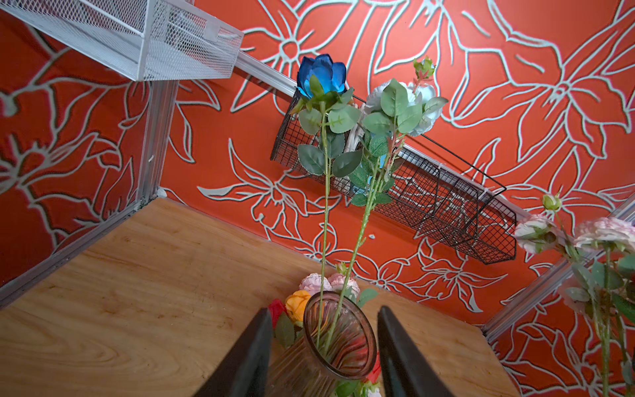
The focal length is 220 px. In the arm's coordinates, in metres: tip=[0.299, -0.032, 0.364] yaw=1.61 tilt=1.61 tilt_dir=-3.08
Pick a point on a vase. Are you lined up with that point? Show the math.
Vase: at (307, 373)
Going straight down, the gripper lands: below the picture
Gap right in the picture ≈ 0.078 m
Gap up in the picture ≈ 0.093 m
Picture right, in the arm's axes = (cos(yaw), sin(yaw)) = (cos(1.61), sin(1.61)) = (-0.039, 0.999)
Picture up, in the arm's axes = (-sin(yaw), cos(yaw)) = (-0.999, -0.039)
Move = gap right × picture right + gap up × picture up = 0.078 × (-0.039, 0.999) + 0.093 × (-0.999, -0.039) = (-0.096, 0.074) m
Target = tip + move = (0.299, -0.032) + (-0.096, 0.074) = (0.203, 0.042) m
Distance to move = √((-0.096)² + 0.074²) = 0.121 m
Lined up (within 0.02 m)? 0.121 ≥ 0.02, so no
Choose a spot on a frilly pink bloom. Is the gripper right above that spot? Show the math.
Frilly pink bloom: at (312, 282)
Going straight down, the gripper lands: below the picture
Gap right in the picture ≈ 0.118 m
Gap up in the picture ≈ 0.323 m
Picture right, in the arm's axes = (cos(yaw), sin(yaw)) = (cos(1.61), sin(1.61)) = (-0.039, 0.999)
Picture up, in the arm's axes = (-sin(yaw), cos(yaw)) = (-0.999, -0.039)
Move = gap right × picture right + gap up × picture up = 0.118 × (-0.039, 0.999) + 0.323 × (-0.999, -0.039) = (-0.327, 0.105) m
Target = tip + move = (0.299, -0.032) + (-0.327, 0.105) = (-0.028, 0.073) m
Distance to move = √((-0.327)² + 0.105²) = 0.343 m
Lined up (within 0.02 m)? 0.343 ≥ 0.02, so no
